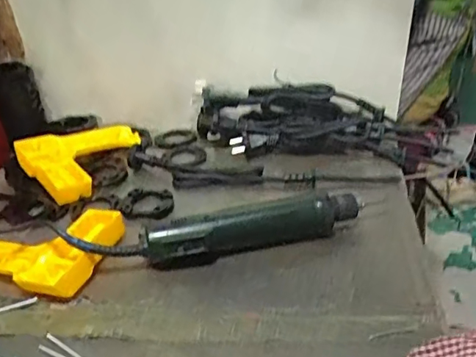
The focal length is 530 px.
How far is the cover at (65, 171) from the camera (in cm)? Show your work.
Opposite edges: (16, 157), (141, 140)
True size: about 16.2 cm
Size in pixels = sqrt((141 - 16)^2 + (157 - 140)^2) = 126 px
Distance from the camera = focal length * true size / size in pixels = 530 * 16.2 / 126 = 68.1 cm
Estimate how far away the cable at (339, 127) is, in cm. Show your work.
Opposite edges: (197, 117), (451, 130)
True size: about 33.3 cm
Size in pixels = sqrt((451 - 197)^2 + (130 - 117)^2) = 254 px
Distance from the camera = focal length * true size / size in pixels = 530 * 33.3 / 254 = 69.5 cm
